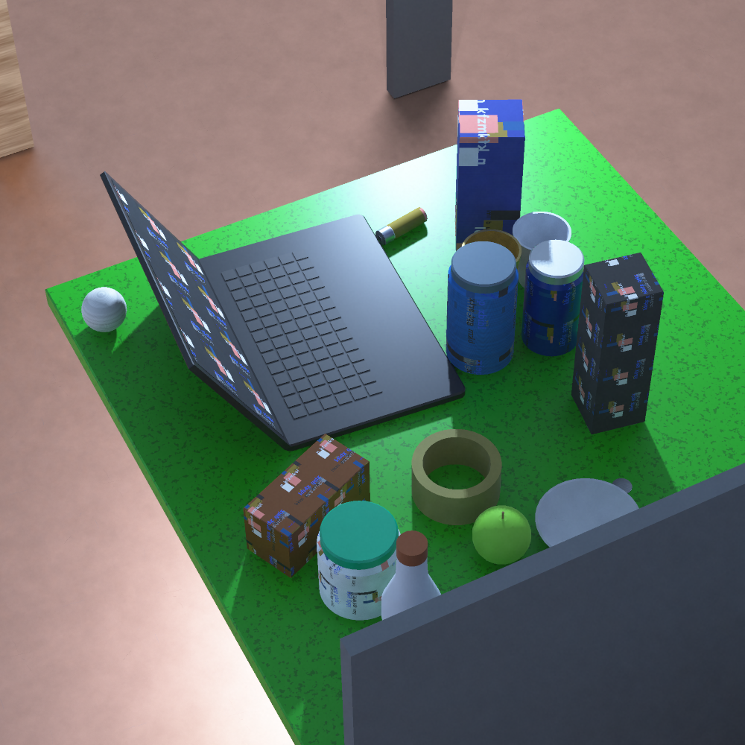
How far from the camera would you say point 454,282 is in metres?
2.13

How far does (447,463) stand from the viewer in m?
2.12

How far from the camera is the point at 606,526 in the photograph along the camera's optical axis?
63.22 inches

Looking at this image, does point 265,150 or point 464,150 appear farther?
point 265,150

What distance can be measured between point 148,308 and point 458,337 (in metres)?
0.40

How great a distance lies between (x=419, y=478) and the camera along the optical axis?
80.50 inches

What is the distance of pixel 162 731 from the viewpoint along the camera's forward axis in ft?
9.09

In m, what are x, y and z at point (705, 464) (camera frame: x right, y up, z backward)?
(0.381, -0.105, -2.116)

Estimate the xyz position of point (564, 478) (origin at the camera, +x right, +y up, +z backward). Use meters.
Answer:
(0.218, -0.121, -2.104)

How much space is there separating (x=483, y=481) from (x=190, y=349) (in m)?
0.35

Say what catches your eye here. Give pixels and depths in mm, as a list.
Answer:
- coin (623, 484): 2095 mm

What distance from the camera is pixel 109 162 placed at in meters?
3.65

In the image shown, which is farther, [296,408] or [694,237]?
[694,237]

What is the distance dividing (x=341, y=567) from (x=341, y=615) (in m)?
0.08

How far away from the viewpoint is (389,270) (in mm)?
2319

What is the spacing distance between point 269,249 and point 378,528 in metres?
0.54

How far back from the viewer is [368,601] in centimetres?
194.5
